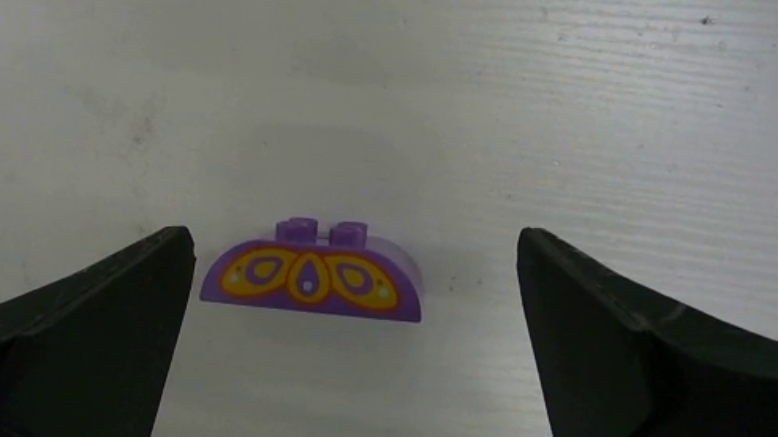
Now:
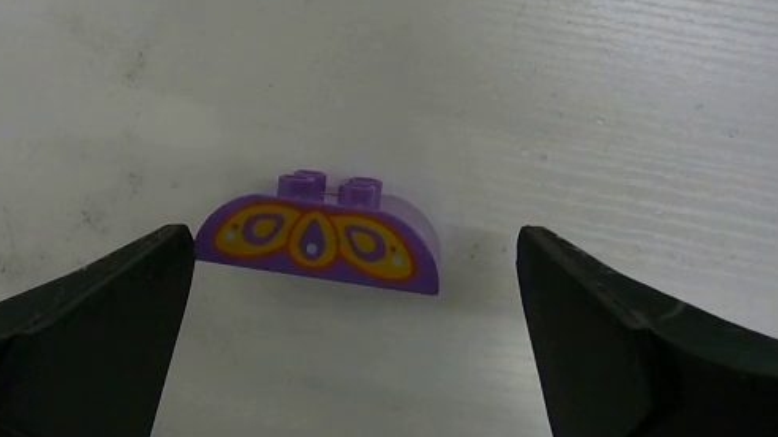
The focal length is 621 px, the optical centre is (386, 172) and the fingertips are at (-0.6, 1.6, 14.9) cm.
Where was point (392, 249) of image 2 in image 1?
[379, 283]
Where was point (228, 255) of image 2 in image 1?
[233, 295]
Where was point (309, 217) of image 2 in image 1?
[304, 258]
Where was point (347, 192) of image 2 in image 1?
[336, 234]
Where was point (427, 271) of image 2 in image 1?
[410, 301]
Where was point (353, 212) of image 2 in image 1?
[343, 252]
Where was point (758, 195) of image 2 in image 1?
[697, 222]
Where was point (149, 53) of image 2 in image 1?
[155, 118]
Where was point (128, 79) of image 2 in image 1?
[136, 143]
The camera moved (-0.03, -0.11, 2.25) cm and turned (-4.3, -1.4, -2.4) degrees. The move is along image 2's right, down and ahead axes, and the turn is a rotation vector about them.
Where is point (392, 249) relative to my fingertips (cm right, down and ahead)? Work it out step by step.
In image 1: (379, 283)
Lens distortion: small
Without the rotation = (379, 283) rotated by (4.3, 1.4, 2.4) degrees = (391, 235)
Shift in y = 235 − 249 = -14 px
Pixels from centre = 235 − 172 = 63 px
Depth = (focal length × move down − pixels from centre × move ahead) ÷ shift = (621 × (-0.11) − 63 × 2.25) ÷ (-14) = (-68.31 − 141.75) ÷ (-14) = -210.06 ÷ (-14) = 15.0 cm
Right of the camera = (x − centre x) × depth ÷ focal length = (392 − 386) × 15.0 ÷ 621 = 0.1 cm
Down from the camera = (y − centre y) × depth ÷ focal length = (249 − 172) × 15.0 ÷ 621 = 1.9 cm
Offset = (right, down, depth) − fingertips = (0.1, 1.9, 15.0) − (-0.6, 1.6, 14.9) = (0.7, 0.3, 0.1) cm
Would the fingertips close on that exact spot? yes
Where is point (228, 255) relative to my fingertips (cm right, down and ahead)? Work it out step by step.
In image 1: (233, 295)
Lens distortion: small
Without the rotation = (233, 295) rotated by (4.3, 1.4, 2.4) degrees = (247, 241)
Shift in x = 247 − 228 = 19 px
Pixels from centre = 247 − 386 = -139 px
Depth = (focal length × move right − pixels from centre × move ahead) ÷ shift = (621 × (-0.03) − (-139) × 2.25) ÷ 19 = (-18.63 − (-312.75)) ÷ 19 = 294.12 ÷ 19 = 15.5 cm
Right of the camera = (x − centre x) × depth ÷ focal length = (228 − 386) × 15.5 ÷ 621 = -3.9 cm
Down from the camera = (y − centre y) × depth ÷ focal length = (255 − 172) × 15.5 ÷ 621 = 2.1 cm
Offset = (right, down, depth) − fingertips = (-3.9, 2.1, 15.5) − (-0.6, 1.6, 14.9) = (-3.3, 0.5, 0.6) cm
Would the fingertips close on that exact spot? maybe
